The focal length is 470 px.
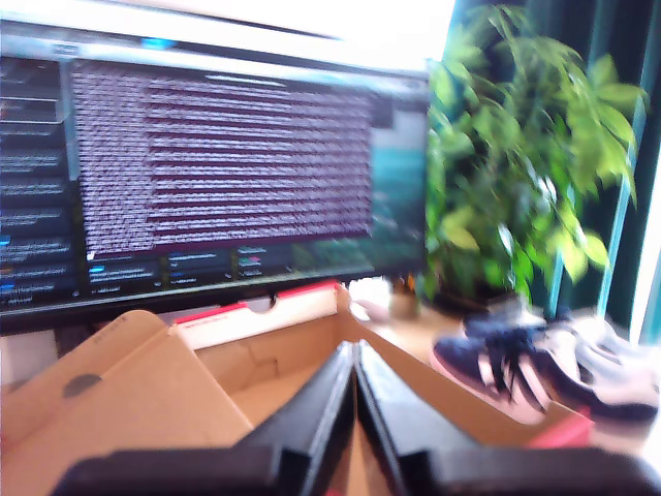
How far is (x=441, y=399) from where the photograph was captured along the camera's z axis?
1.522ft

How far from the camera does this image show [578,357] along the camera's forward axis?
56.6 cm

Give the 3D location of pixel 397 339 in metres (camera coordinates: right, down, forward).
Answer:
(0.089, 0.133, 0.758)

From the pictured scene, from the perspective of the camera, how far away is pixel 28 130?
44.5cm

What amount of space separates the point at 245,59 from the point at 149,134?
0.455ft

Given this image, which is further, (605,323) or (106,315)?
(605,323)

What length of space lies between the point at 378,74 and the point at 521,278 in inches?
18.56

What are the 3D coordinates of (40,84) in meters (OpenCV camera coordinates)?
(-0.286, -0.165, 0.445)

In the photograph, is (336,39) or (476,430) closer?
(476,430)

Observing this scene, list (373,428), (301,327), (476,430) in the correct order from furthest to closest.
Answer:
1. (301,327)
2. (476,430)
3. (373,428)

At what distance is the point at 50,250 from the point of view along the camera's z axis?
0.467 meters

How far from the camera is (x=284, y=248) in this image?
592mm

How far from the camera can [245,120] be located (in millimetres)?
542

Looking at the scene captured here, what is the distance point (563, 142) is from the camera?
799 mm

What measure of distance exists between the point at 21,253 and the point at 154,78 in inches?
8.67

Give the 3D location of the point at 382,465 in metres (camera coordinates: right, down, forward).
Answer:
(0.008, 0.039, 0.088)

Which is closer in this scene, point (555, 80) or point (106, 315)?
point (106, 315)

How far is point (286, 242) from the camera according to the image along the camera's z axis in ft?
1.942

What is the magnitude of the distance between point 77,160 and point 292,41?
0.274 metres

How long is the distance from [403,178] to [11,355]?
55.0 centimetres

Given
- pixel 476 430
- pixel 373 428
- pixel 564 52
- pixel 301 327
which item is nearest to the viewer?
pixel 373 428

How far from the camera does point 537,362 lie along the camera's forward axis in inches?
21.67

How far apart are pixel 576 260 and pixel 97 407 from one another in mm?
740
